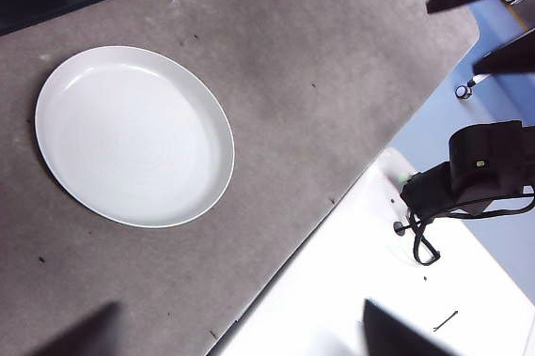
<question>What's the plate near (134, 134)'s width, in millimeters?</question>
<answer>The plate near (134, 134) is roughly 188 mm across.</answer>
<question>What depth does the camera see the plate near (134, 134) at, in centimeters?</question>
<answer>The plate near (134, 134) sits 41.4 cm from the camera.</answer>
